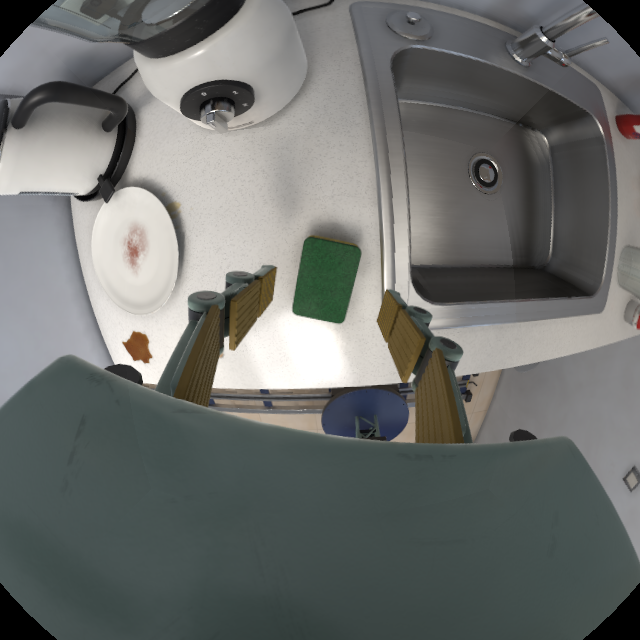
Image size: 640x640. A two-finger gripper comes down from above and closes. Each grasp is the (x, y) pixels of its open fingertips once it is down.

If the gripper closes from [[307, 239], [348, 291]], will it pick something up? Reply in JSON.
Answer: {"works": false, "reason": "too_narrow"}

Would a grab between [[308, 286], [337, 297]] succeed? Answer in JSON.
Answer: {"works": false, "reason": "too_narrow"}

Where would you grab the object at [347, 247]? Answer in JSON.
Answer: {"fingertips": [[291, 270], [360, 284]]}

